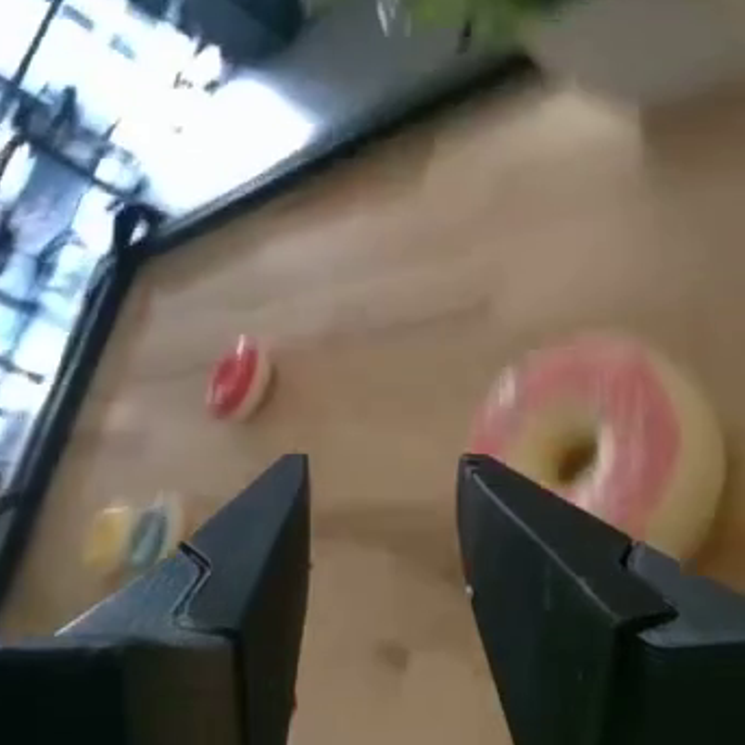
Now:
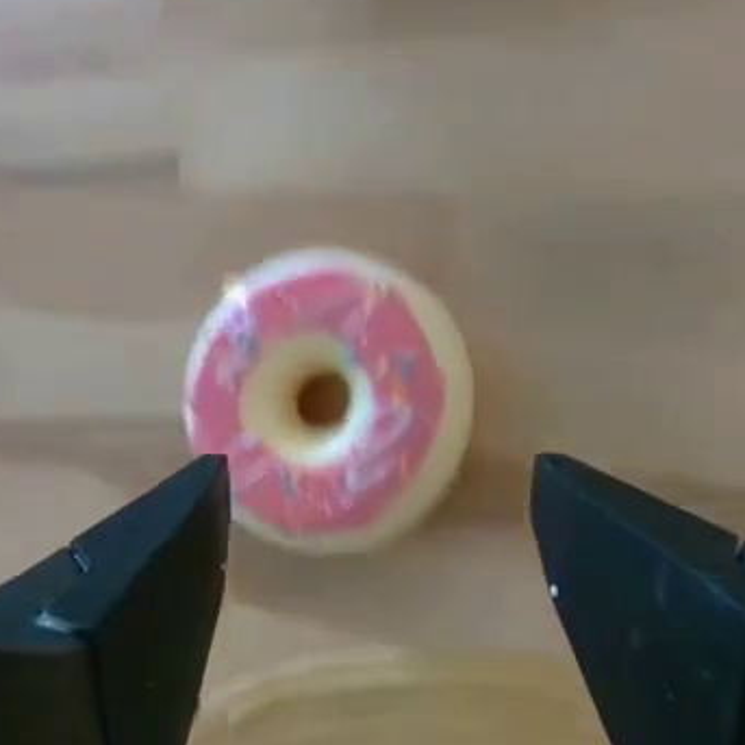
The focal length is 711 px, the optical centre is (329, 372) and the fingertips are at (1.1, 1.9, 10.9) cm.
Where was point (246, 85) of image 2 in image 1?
[549, 238]
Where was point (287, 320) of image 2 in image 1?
[545, 390]
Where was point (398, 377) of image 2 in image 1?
[635, 429]
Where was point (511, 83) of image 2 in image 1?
out of view
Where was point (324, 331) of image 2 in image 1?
[577, 398]
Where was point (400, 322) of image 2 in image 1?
[640, 382]
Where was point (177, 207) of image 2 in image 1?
[486, 334]
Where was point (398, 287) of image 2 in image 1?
[644, 358]
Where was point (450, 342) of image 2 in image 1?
[694, 401]
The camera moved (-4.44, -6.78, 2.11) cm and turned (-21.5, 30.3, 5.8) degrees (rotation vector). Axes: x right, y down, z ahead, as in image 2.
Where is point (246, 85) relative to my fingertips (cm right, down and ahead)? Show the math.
Match in image 1: (549, 238)
Lens distortion: small
Without the rotation = (549, 238) rotated by (21.5, -30.3, -5.8) degrees = (131, -81)
Shift in y = -81 - 85 = -166 px
Pixels from centre = -81 - 372 = -453 px
Depth = (focal length · move down - pixels from centre · move ahead) / shift = (711 · (-6.78) - (-453) · 2.11) / (-166) = (-4820.58 - (-955.83)) / (-166) = -3864.75 / (-166) = 23.3 cm
Right of the camera = (x - centre x) · depth / focal length = (246 - 329) · 23.3 / 711 = -2.7 cm
Down from the camera = (y - centre y) · depth / focal length = (85 - 372) · 23.3 / 711 = -9.4 cm
From the fingertips = (right, down, depth) - fingertips = (-2.7, -9.4, 23.3) - (1.1, 1.9, 10.9) = (-3.8, -11.3, 12.4) cm
Between the fingers? no
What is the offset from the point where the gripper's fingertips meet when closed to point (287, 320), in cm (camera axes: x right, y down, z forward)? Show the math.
Match in image 1: (545, 390)
Lens distortion: small
Without the rotation = (545, 390) rotated by (21.5, -30.3, -5.8) degrees = (143, 105)
Shift in y = 105 - 320 = -215 px
Pixels from centre = 105 - 372 = -267 px
Depth = (focal length · move down - pixels from centre · move ahead) / shift = (711 · (-6.78) - (-267) · 2.11) / (-215) = (-4820.58 - (-563.37)) / (-215) = -4257.21 / (-215) = 19.8 cm
Right of the camera = (x - centre x) · depth / focal length = (287 - 329) · 19.8 / 711 = -1.2 cm
Down from the camera = (y - centre y) · depth / focal length = (320 - 372) · 19.8 / 711 = -1.4 cm
From the fingertips = (right, down, depth) - fingertips = (-1.2, -1.4, 19.8) - (1.1, 1.9, 10.9) = (-2.3, -3.3, 8.9) cm
Between the fingers? no
